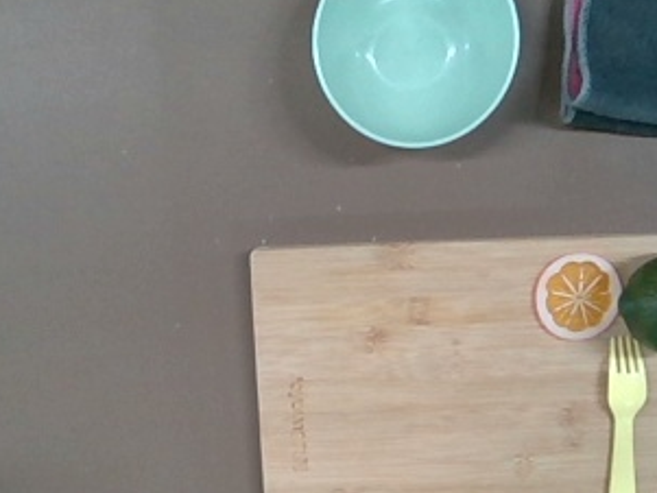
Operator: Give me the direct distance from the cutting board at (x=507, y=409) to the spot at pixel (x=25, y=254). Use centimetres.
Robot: 34.3 cm
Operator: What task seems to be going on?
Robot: It looks like toy or kitchen items are being arranged on a table, though no action is visible.
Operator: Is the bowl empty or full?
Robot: Empty.
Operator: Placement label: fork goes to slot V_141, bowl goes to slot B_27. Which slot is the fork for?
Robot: The fork goes to slot V_141.
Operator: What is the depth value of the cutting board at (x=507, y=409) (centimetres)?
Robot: 56.3 cm
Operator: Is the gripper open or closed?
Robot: Can't tell; no gripper is visible.
